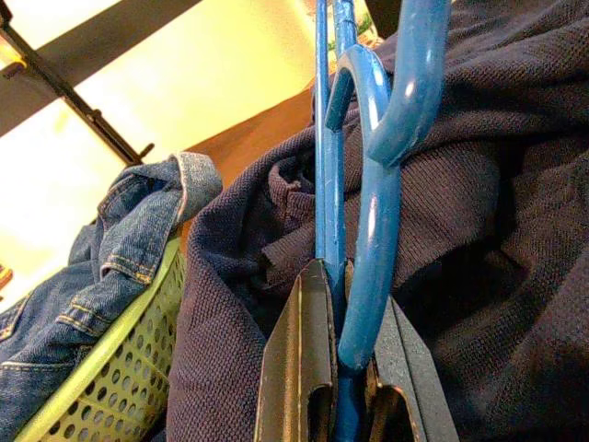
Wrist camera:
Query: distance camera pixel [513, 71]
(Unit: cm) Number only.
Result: 11.9
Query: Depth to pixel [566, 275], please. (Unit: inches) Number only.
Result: 4.0
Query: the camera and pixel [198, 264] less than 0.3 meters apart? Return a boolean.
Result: true
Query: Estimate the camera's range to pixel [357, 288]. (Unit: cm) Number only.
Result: 6.4
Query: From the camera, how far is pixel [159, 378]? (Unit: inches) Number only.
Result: 9.2
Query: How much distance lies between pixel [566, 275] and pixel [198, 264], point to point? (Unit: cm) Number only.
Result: 11.9
